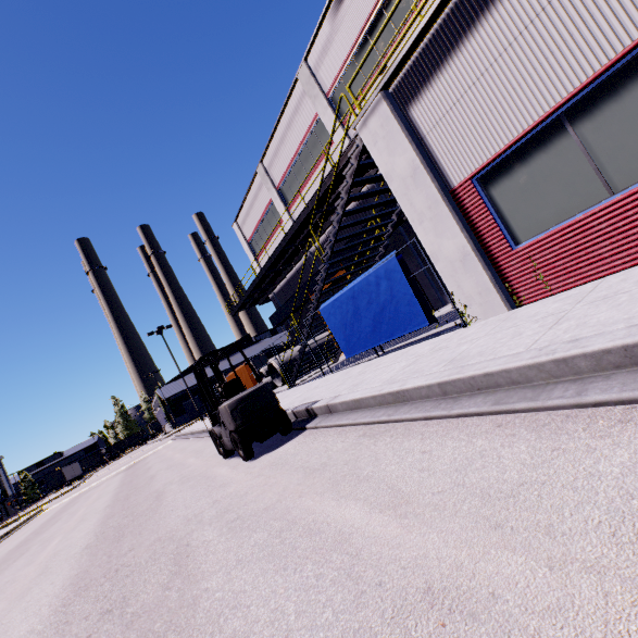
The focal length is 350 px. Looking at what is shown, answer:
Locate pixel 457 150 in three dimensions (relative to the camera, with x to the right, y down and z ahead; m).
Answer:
(2.51, -3.07, 6.31)

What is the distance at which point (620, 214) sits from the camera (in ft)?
16.1

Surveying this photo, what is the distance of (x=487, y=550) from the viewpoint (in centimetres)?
174

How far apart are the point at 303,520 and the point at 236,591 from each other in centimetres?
74

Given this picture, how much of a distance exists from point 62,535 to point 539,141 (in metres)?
14.6

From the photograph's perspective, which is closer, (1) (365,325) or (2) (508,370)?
(2) (508,370)

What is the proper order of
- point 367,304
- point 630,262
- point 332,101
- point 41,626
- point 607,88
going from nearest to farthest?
point 41,626
point 607,88
point 630,262
point 367,304
point 332,101

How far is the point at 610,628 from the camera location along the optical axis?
1.17 meters

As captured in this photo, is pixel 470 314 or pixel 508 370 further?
pixel 470 314

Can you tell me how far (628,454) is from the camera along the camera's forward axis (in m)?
1.87

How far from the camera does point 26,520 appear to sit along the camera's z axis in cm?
2543

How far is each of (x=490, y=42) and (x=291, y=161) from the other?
62.3ft

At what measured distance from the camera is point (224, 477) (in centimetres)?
632

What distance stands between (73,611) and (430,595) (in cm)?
430

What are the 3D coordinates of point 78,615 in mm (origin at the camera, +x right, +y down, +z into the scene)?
(-2482, 3063, 3624)

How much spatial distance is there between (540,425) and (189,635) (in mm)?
2825

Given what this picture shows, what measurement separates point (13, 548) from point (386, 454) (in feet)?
56.5

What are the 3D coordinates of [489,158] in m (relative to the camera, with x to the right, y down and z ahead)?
(2.92, -2.76, 5.93)

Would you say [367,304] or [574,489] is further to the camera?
[367,304]

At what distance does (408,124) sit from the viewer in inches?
269

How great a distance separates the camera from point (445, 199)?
261 inches

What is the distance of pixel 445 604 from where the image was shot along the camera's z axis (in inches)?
62.0

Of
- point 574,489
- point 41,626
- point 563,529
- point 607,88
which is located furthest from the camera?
point 607,88
